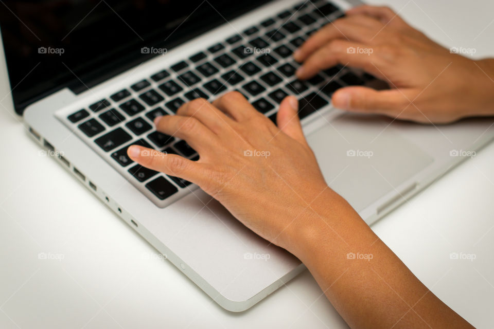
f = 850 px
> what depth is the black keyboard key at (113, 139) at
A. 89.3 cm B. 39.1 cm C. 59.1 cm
C
